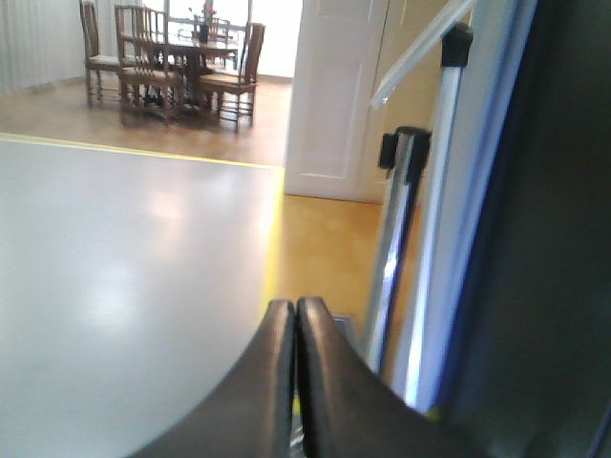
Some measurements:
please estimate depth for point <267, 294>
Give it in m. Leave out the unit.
1.938

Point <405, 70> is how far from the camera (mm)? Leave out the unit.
555

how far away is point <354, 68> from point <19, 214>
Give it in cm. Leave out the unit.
197.7

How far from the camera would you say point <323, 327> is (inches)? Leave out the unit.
3.8

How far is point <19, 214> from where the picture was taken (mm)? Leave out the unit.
2458

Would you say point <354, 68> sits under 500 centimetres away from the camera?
yes

